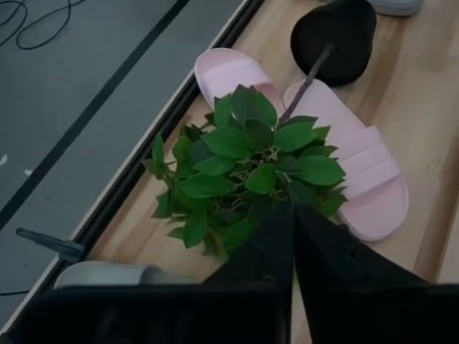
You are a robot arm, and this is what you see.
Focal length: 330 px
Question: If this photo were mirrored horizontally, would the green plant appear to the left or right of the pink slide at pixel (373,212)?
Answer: right

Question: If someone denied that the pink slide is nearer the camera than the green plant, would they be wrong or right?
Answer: right

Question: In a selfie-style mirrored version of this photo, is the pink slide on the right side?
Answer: no

